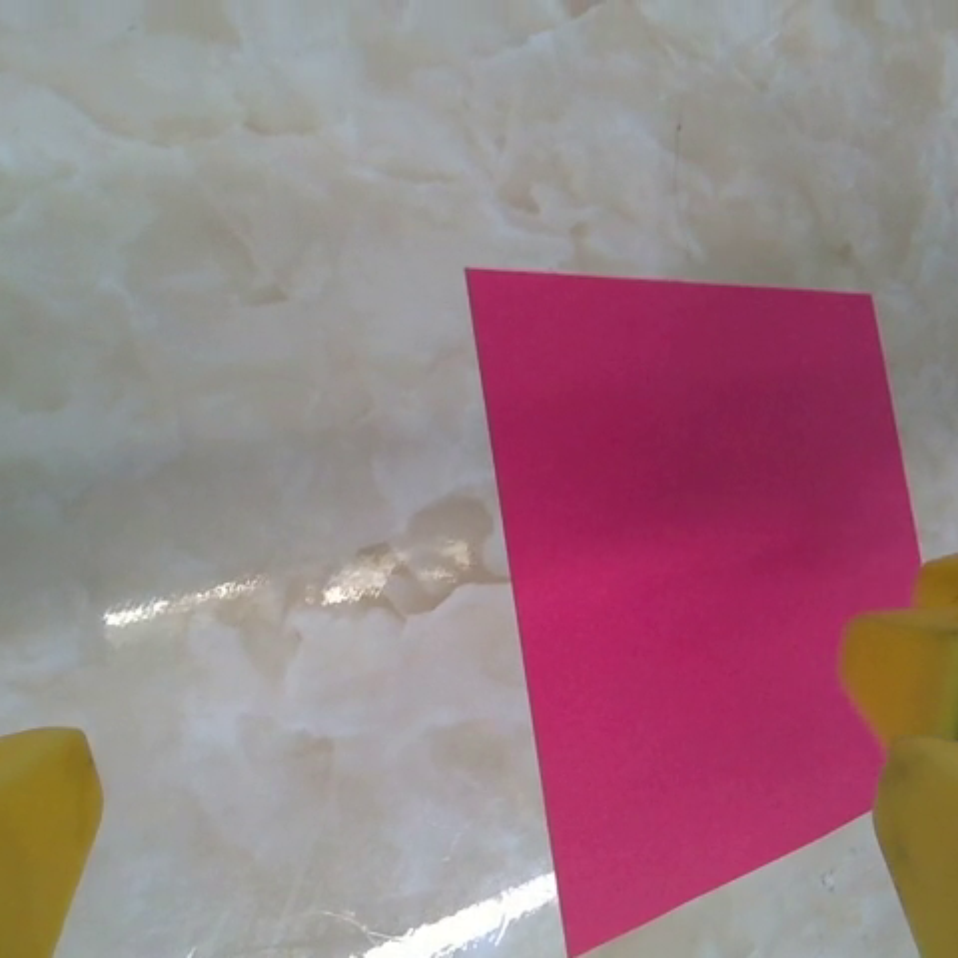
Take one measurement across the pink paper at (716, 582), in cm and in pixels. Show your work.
True size ≈ 18.8 cm
Edges: (672, 284), (759, 865)
Size in the image = √((759 − 672)² + (865 − 284)²) = 587 px
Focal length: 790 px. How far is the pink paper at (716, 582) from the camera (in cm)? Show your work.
Depth = focal length × true size ÷ size in the image = 790 × 18.8 ÷ 587 = 25.3 cm
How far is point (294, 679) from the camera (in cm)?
18.3
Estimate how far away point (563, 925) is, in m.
0.21
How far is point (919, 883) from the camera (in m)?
0.09
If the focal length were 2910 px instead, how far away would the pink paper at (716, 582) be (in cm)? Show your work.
Depth = focal length × true size ÷ size in the image = 2910 × 18.8 ÷ 587 = 93.2 cm
